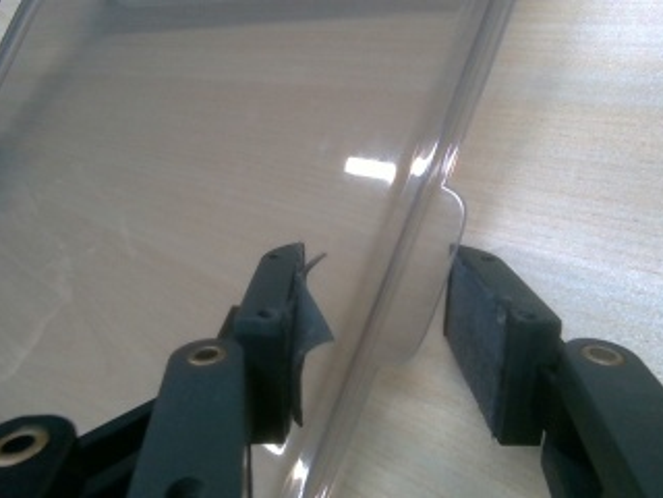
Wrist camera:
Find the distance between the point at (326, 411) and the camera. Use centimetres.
That's 10.9 cm.
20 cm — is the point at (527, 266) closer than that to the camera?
yes
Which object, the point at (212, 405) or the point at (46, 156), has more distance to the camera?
The more distant is the point at (46, 156).
